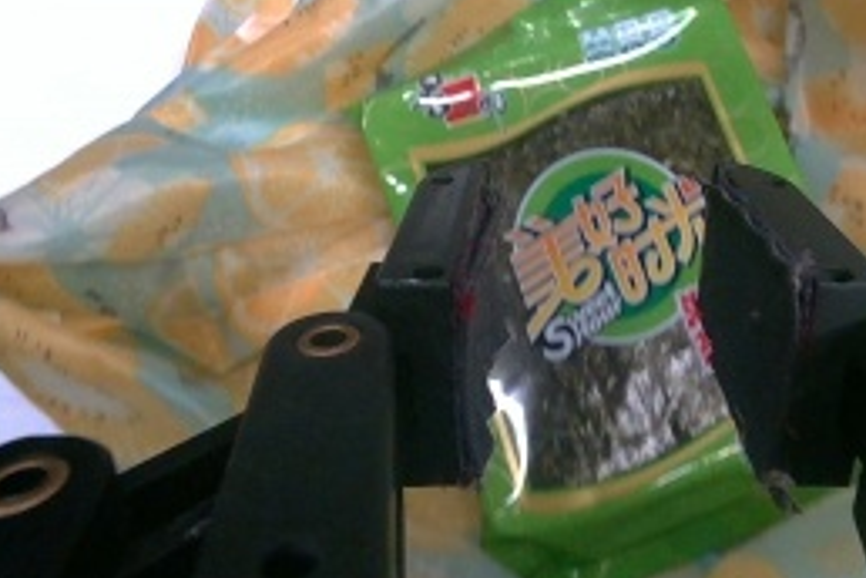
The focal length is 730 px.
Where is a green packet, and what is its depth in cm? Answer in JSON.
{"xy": [605, 99], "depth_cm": 20.1}
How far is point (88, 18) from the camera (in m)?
0.257
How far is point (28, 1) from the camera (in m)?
0.259
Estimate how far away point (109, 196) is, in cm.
16.0
